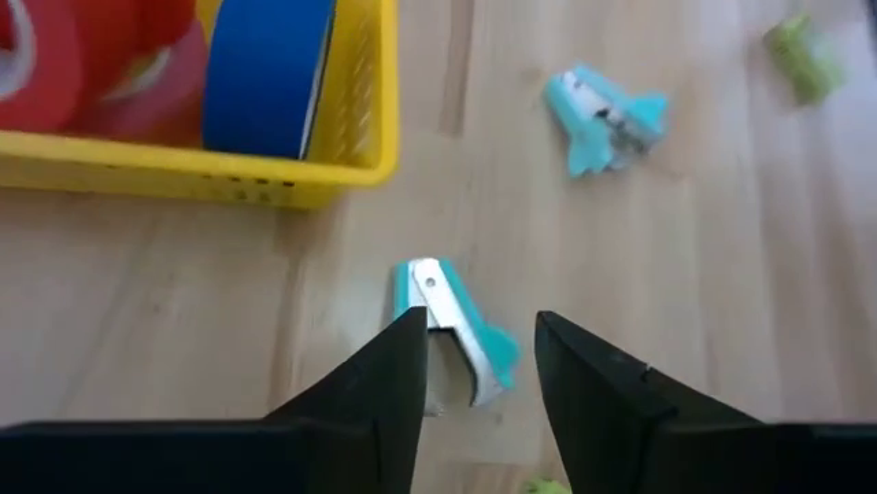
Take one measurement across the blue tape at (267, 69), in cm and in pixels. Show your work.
Real size ≈ 2.6 cm
Edge pixels: (209, 66), (319, 81)
Size in pixels = √((319 − 209)² + (81 − 66)²) = 111 px
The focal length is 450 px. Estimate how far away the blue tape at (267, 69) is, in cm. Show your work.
Depth = focal length × real size ÷ size in pixels = 450 × 2.6 ÷ 111 = 10.5 cm
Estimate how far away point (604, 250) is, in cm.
20.3
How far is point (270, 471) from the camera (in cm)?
3.7
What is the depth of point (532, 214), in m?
0.20
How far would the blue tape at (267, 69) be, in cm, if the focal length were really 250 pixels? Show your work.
Depth = focal length × real size ÷ size in pixels = 250 × 2.6 ÷ 111 = 5.9 cm
